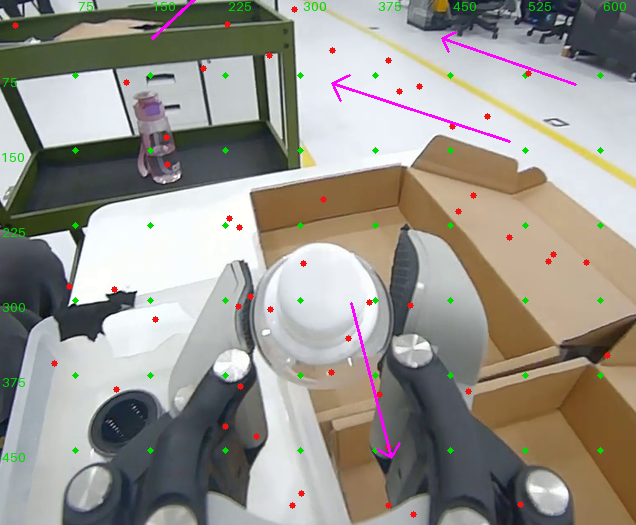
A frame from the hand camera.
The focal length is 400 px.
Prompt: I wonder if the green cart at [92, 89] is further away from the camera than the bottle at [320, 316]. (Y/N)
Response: Y

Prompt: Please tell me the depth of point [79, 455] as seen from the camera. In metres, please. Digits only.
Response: 0.342

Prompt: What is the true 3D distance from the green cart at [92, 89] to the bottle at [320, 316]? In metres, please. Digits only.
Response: 3.428

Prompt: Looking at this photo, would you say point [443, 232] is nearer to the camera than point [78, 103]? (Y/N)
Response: Y

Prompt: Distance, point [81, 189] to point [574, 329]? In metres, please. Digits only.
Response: 1.094

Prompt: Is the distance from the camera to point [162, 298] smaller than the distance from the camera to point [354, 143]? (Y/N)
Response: Y

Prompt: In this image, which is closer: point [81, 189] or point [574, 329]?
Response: point [574, 329]

